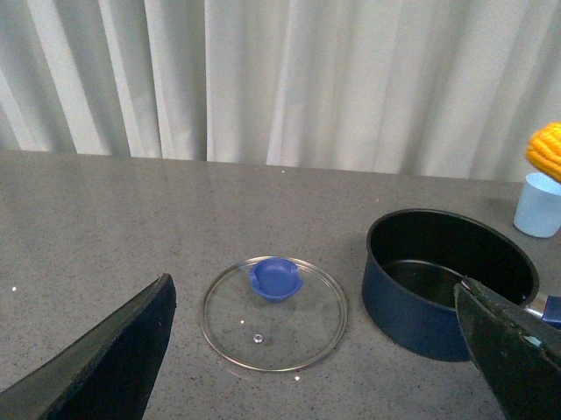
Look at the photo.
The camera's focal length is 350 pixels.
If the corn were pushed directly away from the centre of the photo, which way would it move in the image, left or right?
Right.

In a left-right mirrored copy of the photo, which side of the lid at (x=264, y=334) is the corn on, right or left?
Left.

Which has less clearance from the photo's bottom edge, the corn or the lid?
The lid.

